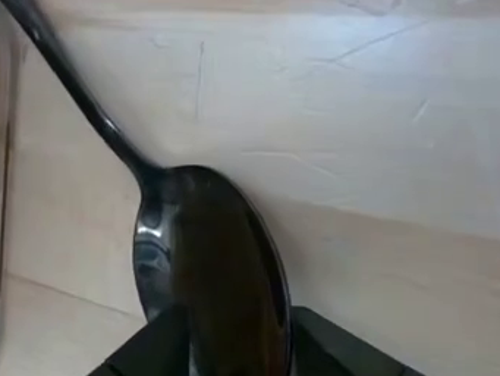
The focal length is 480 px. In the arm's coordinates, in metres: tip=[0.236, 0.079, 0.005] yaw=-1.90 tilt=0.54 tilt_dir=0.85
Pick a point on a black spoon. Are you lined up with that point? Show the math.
Black spoon: at (206, 260)
Going straight down, the gripper lands at: (242, 323)
Offset right in the image ≈ -0.011 m
Offset up in the image ≈ 0.013 m
Image right, in the arm's axes = (cos(yaw), sin(yaw)) = (cos(-1.90), sin(-1.90)) = (-0.323, -0.946)
Image up, in the arm's axes = (-sin(yaw), cos(yaw)) = (0.946, -0.323)
Move = offset right * image right + offset up * image up = -0.011 * (-0.323, -0.946) + 0.013 * (0.946, -0.323) = (0.016, 0.006) m
Goal = tip + move = (0.236, 0.079) + (0.016, 0.006) = (0.252, 0.085) m
Distance to move = sqrt(0.016^2 + 0.006^2) = 0.017 m
Lined up (within 0.02 m)? 0.017 < 0.02, so yes
